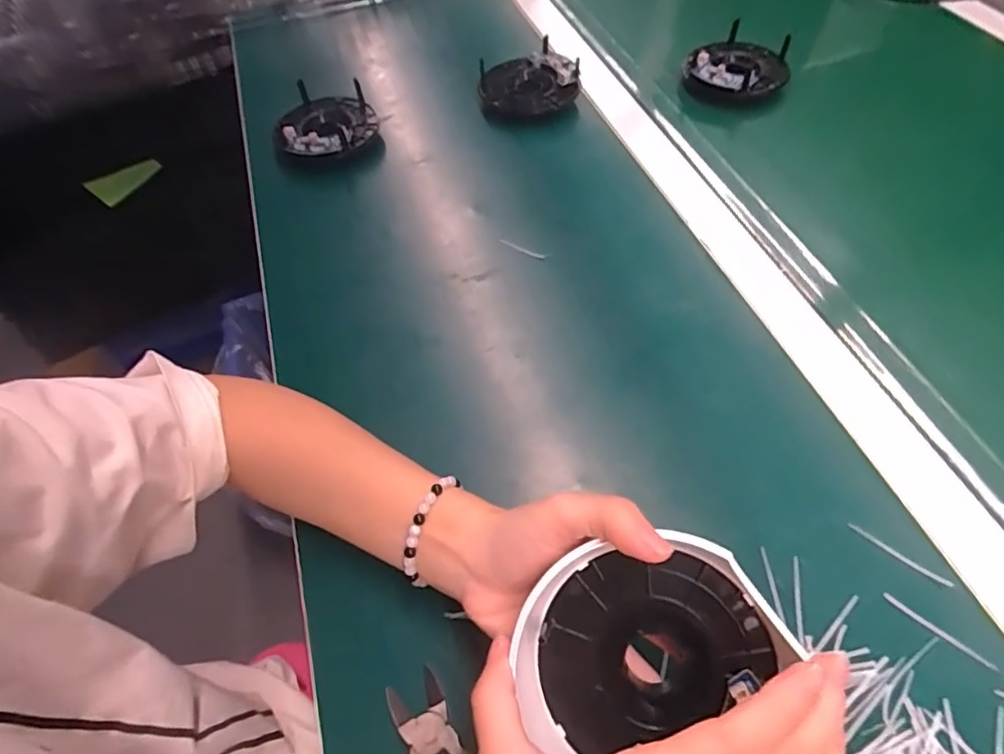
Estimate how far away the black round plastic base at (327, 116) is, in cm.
53.0
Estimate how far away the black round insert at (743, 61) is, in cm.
56.4
